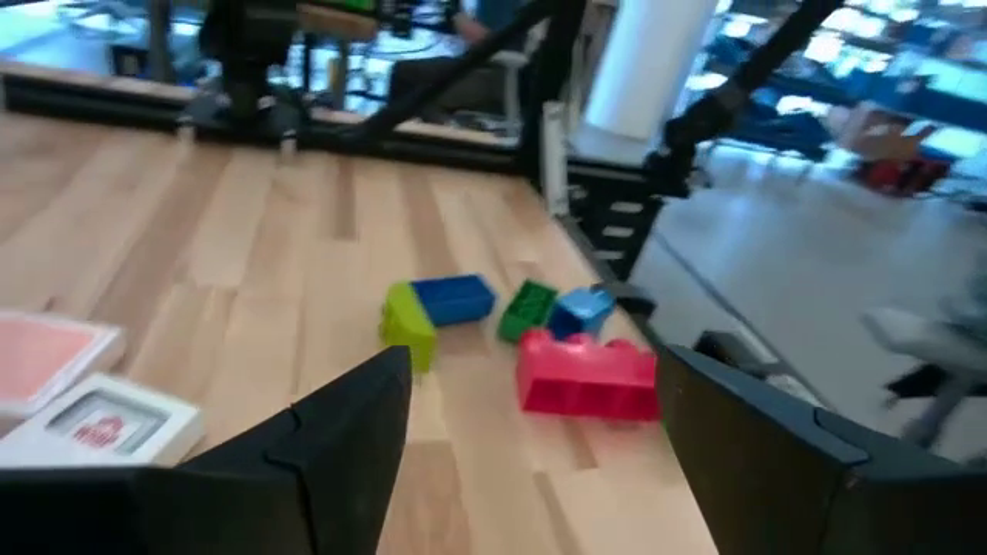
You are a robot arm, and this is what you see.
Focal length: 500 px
- the white card pack at pixel 114,424 vertical displacement from fingertip boresight, wrist camera: down 8.6 cm
- sideways alignment to the white card pack at pixel 114,424: left 18.9 cm
- sideways offset of the blue brick at pixel 457,298 from fingertips: left 4.1 cm
- the blue brick at pixel 457,298 offset from the fingertips along pointing direction: 25.4 cm
- fingertip plane to the white card pack at pixel 114,424: 9.7 cm
